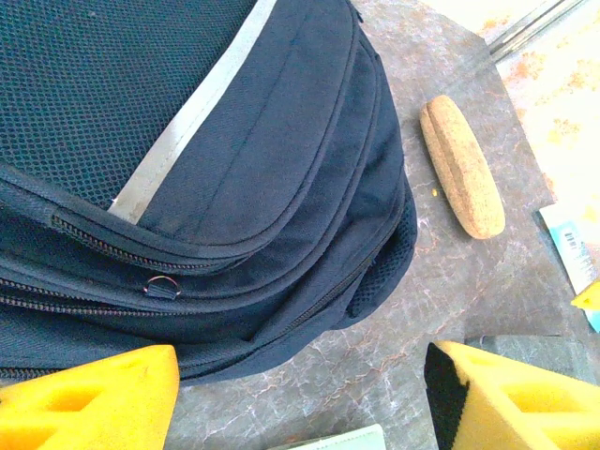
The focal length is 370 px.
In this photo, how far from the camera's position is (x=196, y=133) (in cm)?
13.8

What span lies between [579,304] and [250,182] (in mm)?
271

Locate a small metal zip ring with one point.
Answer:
(163, 288)

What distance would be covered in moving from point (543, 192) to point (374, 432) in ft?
1.659

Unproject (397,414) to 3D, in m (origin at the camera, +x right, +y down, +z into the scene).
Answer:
(0.072, 0.133, 0.257)

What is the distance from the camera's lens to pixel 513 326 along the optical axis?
0.379 m

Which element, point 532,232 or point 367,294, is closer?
point 367,294

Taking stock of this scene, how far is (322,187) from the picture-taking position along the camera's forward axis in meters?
0.184

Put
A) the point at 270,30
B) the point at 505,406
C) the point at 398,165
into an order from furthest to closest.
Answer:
1. the point at 398,165
2. the point at 270,30
3. the point at 505,406

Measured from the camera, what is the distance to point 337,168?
0.193 m

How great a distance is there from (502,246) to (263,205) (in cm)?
38.0

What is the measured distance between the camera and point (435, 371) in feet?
0.281

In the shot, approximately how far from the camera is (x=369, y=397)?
0.820 ft

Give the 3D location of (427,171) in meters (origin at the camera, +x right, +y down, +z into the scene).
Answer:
(0.142, -0.059, 0.395)

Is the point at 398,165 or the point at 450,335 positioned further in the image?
the point at 450,335

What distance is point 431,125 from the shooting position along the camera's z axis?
0.393 metres

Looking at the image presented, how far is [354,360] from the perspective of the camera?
254 mm

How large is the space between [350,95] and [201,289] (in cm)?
14.5
